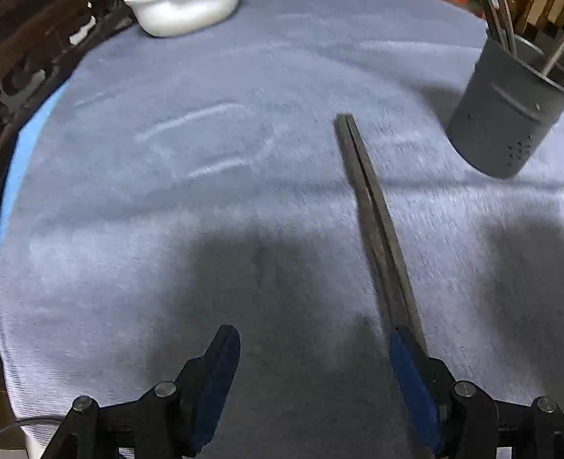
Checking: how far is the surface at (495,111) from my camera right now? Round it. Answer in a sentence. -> The surface at (495,111) lies at roughly 0.15 m from the camera.
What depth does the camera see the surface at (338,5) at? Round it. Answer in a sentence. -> In camera coordinates, the surface at (338,5) has a depth of 0.40 m.
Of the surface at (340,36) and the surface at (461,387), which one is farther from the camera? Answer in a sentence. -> Ranking the surface at (461,387) and the surface at (340,36) by depth, the farther comes out as the surface at (340,36).
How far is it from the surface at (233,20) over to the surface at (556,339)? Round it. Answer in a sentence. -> The Euclidean distance from the surface at (233,20) to the surface at (556,339) measures 0.53 m.
